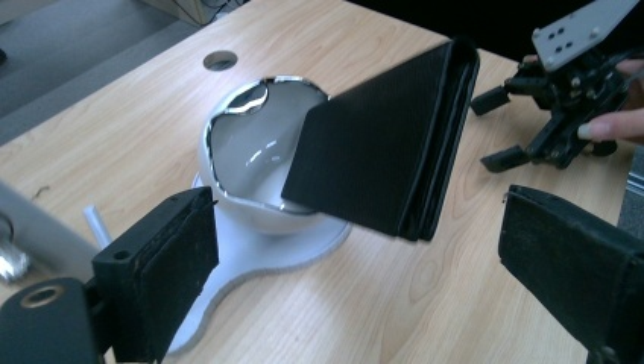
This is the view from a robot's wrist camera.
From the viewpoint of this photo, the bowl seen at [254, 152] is 32cm away.
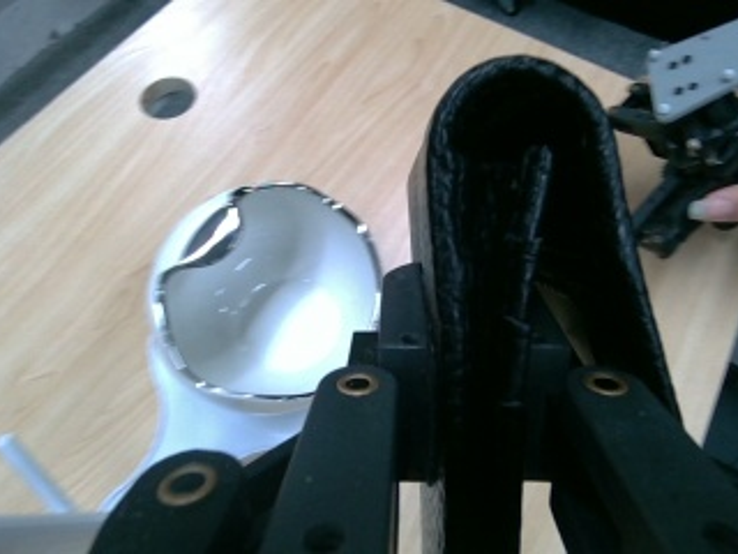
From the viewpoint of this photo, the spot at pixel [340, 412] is 7cm away.
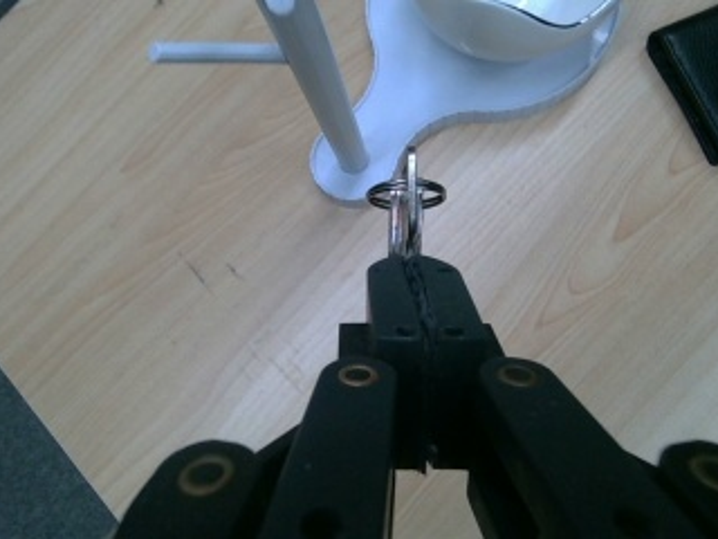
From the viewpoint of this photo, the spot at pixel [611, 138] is 31cm away.
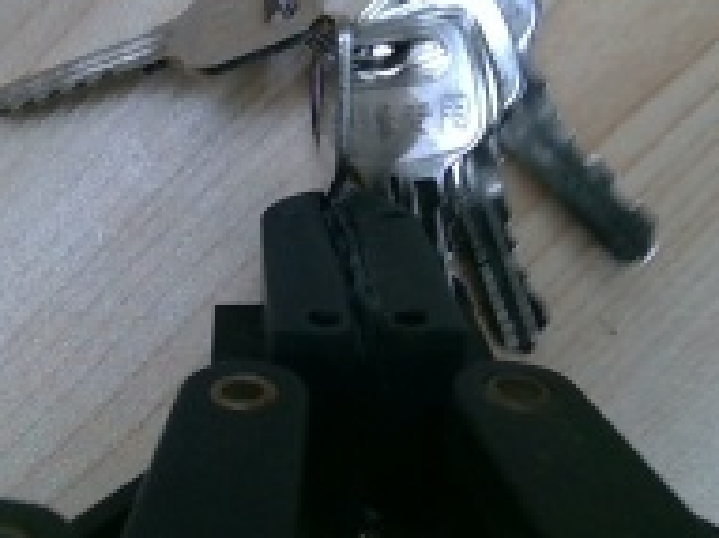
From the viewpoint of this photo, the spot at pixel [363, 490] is 8cm away.
